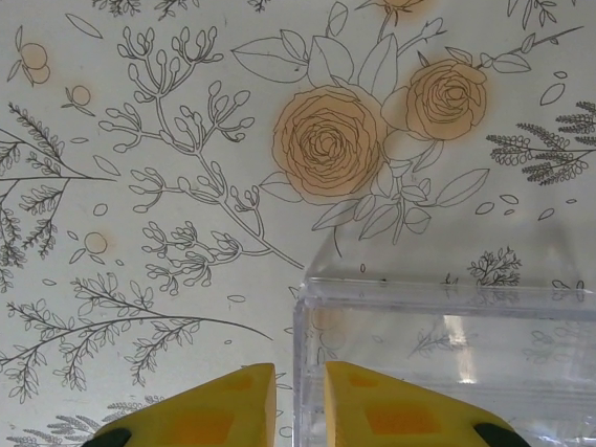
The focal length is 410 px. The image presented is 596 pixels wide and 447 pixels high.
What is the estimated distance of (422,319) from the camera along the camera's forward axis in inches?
6.04

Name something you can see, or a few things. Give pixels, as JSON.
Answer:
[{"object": "clear plastic box", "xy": [460, 342]}]

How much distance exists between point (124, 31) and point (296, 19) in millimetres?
59

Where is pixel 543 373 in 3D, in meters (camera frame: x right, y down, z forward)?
(0.091, 0.056, 0.150)

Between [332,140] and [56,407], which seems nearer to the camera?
[332,140]

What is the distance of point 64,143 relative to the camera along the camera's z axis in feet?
0.49

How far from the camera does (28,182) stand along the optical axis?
15.4 cm

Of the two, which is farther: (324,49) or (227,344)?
(227,344)

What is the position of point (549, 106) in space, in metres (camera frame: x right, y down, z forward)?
(0.084, -0.039, 0.135)

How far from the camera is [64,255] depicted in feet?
0.53

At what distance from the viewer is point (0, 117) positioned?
0.487 ft

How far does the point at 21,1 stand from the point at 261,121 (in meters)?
0.09

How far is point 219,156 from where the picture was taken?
5.78 inches

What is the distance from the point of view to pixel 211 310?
0.16 metres

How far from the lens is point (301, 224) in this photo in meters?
0.15

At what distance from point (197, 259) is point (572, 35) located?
5.85 inches

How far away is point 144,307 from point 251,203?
2.46 inches
